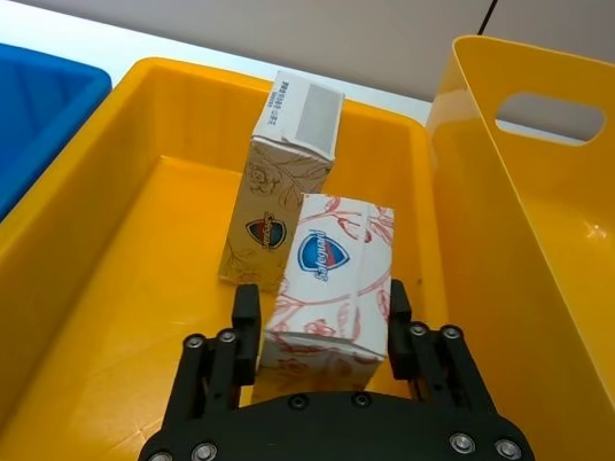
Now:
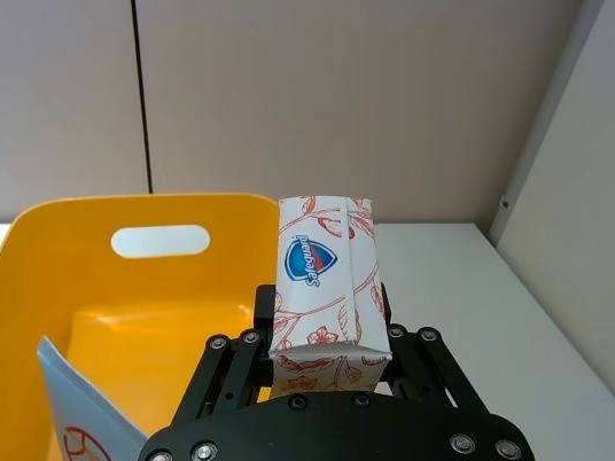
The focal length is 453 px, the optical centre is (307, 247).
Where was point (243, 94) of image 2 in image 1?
out of view
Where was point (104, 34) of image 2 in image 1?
out of view
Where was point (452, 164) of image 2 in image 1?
out of view
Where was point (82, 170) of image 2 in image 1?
[435, 22]
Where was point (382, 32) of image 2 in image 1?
out of view
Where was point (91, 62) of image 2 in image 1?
out of view
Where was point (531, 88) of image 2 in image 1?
out of view
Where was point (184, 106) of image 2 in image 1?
out of view
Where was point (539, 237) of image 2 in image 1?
out of view
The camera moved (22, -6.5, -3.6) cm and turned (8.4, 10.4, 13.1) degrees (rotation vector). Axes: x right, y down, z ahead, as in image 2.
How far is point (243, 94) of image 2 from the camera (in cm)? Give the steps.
Match in image 1: out of view, so can't triangulate
Estimated depth ≈ 40.6 cm
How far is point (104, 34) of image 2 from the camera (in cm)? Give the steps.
Match in image 1: out of view, so can't triangulate
Estimated depth ≈ 35.9 cm
